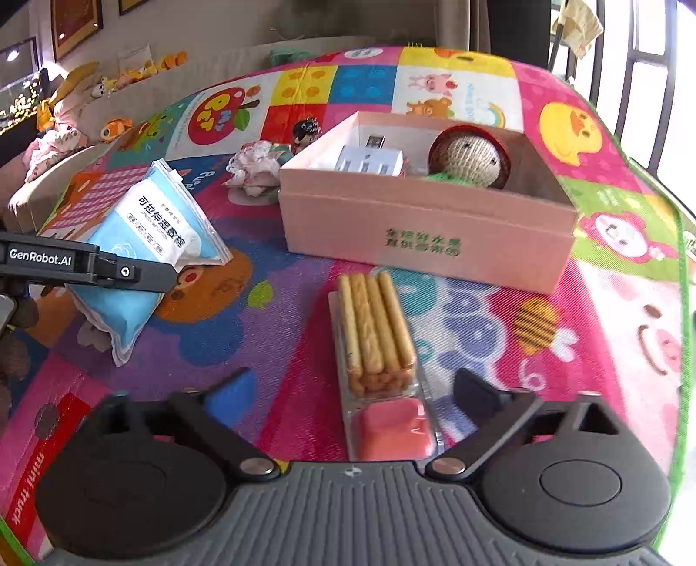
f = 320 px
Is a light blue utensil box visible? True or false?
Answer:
False
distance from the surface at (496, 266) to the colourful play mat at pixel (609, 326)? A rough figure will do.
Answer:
10 centimetres
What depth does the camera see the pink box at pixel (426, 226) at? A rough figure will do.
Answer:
20 centimetres
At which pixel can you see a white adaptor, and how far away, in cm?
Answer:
(369, 160), 23 centimetres
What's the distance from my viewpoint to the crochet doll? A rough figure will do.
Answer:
24 centimetres
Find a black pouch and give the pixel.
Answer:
Not in frame
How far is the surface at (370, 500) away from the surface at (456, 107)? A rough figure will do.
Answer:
50 centimetres
